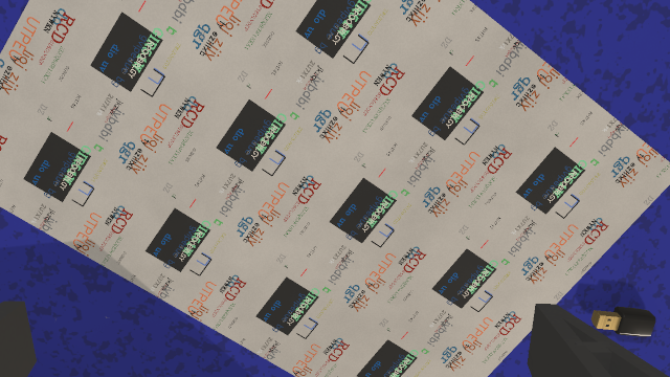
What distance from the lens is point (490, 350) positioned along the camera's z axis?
335 millimetres

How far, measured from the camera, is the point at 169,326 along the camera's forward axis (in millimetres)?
324

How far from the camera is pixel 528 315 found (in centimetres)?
32.9

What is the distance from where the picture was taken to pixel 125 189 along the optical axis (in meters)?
0.30

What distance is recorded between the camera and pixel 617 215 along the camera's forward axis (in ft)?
1.02

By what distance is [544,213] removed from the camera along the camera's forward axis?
0.31 m

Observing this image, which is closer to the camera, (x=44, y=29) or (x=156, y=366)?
(x=44, y=29)

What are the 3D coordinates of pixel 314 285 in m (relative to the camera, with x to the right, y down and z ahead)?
(-0.011, 0.051, 0.318)

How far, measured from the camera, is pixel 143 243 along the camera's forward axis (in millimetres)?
307

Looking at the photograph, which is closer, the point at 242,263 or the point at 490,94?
the point at 490,94

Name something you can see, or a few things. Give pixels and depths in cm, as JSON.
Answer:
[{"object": "plug", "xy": [625, 320], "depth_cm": 32.0}]

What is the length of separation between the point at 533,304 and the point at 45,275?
0.841ft

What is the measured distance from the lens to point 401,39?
10.88 inches

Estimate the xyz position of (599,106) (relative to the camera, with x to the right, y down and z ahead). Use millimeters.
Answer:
(126, -39, 290)

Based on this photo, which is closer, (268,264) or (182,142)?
(182,142)

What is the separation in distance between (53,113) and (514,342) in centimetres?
26.5

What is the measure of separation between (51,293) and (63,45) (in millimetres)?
129

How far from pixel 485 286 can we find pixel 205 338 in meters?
0.15
